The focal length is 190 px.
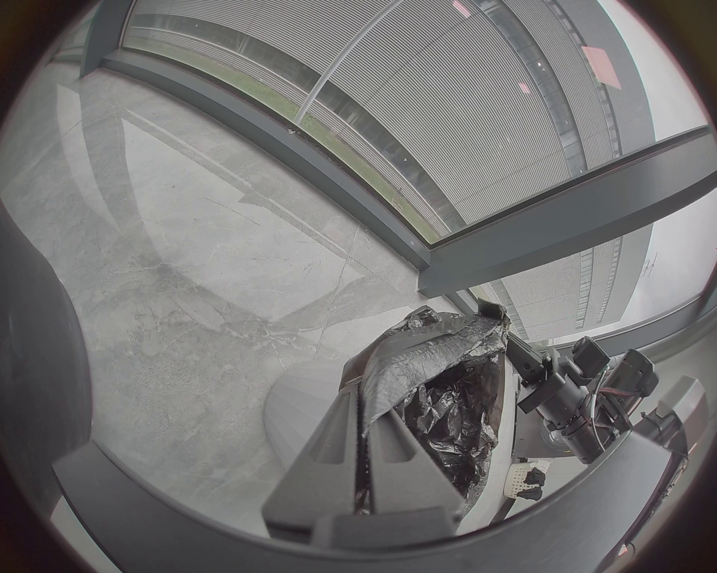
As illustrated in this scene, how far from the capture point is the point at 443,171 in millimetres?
399

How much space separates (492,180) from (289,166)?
18.97 inches

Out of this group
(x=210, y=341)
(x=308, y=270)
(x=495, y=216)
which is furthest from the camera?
(x=495, y=216)

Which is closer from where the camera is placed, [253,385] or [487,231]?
[253,385]

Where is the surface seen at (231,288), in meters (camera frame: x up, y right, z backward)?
(-0.002, -0.200, -0.271)

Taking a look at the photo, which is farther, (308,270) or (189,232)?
(308,270)

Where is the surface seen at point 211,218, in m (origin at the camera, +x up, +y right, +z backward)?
(0.117, -0.246, -0.267)

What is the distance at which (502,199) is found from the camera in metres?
0.406

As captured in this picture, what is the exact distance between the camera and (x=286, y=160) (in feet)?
1.208

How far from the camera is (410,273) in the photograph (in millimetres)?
581

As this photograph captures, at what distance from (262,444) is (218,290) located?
0.251 metres

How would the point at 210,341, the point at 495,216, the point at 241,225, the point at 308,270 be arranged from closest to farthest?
the point at 210,341 < the point at 241,225 < the point at 308,270 < the point at 495,216

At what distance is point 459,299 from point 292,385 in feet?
2.109

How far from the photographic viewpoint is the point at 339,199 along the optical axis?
0.444 m

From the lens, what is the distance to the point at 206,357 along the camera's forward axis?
0.225m

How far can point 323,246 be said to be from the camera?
0.404 m

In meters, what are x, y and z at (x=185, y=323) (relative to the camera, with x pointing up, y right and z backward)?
(-0.051, -0.246, -0.217)

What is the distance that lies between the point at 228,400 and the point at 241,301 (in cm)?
15.3

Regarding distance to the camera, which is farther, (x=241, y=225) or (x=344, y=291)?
(x=344, y=291)

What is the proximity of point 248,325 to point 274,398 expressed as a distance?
12.4 cm

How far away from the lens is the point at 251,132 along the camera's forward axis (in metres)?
0.313

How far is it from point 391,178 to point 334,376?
1.571ft

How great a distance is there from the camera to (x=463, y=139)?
32.5 centimetres
